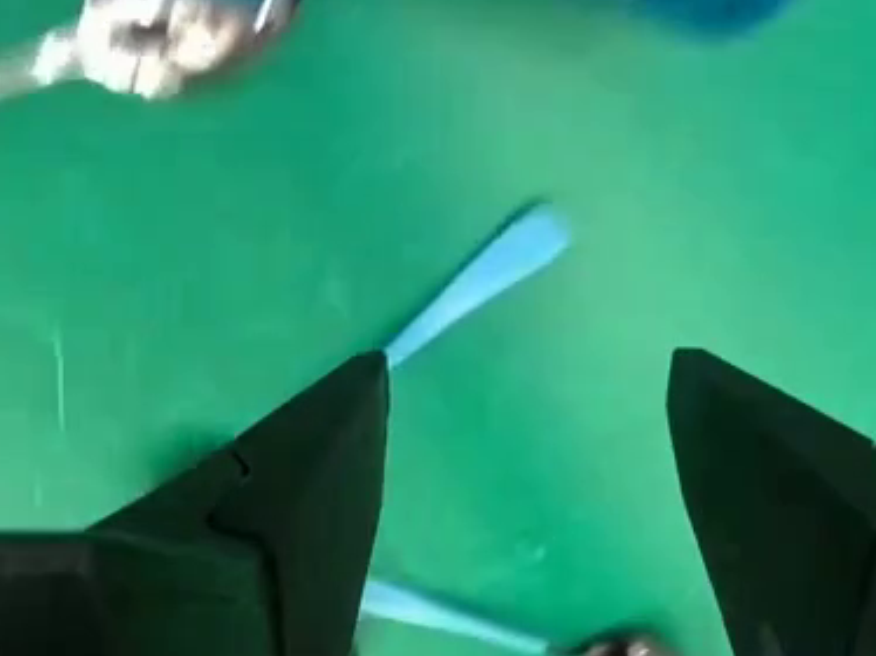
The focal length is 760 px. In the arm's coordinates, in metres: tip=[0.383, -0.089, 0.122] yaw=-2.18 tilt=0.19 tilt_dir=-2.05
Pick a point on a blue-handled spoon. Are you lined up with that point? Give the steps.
Blue-handled spoon: at (476, 284)
Where the gripper would land: (404, 177)
Error right in the picture ~ 0.024 m
Error up in the picture ~ -0.037 m
Picture right, in the arm's axes = (cos(yaw), sin(yaw)) = (cos(-2.18), sin(-2.18)) = (-0.572, -0.820)
Picture up, in the arm's axes = (-sin(yaw), cos(yaw)) = (0.820, -0.572)
Move = error right * picture right + error up * picture up = 0.024 * (-0.572, -0.820) + (-0.037) * (0.820, -0.572) = (-0.044, 0.001) m
Target = tip + move = (0.383, -0.089) + (-0.044, 0.001) = (0.339, -0.088) m
Length of the move = sqrt((-0.044)**2 + 0.001**2) = 0.044 m
Lined up (within 0.02 m)? 0.044 >= 0.02, so no
